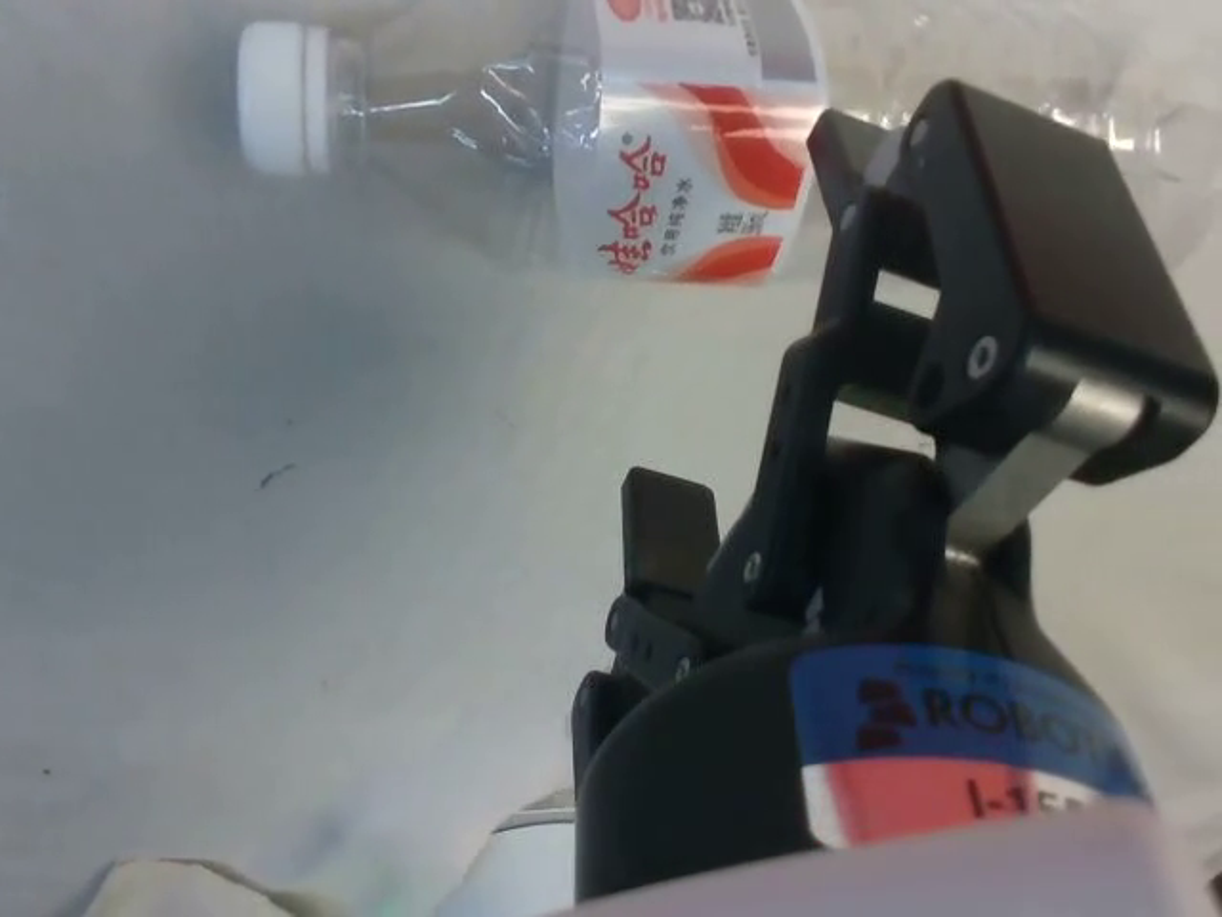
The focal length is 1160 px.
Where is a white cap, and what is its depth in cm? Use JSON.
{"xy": [281, 56], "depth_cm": 24.2}
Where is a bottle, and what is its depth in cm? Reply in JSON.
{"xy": [600, 138], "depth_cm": 23.9}
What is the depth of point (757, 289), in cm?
35.2
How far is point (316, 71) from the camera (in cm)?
24.3
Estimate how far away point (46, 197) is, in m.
0.30
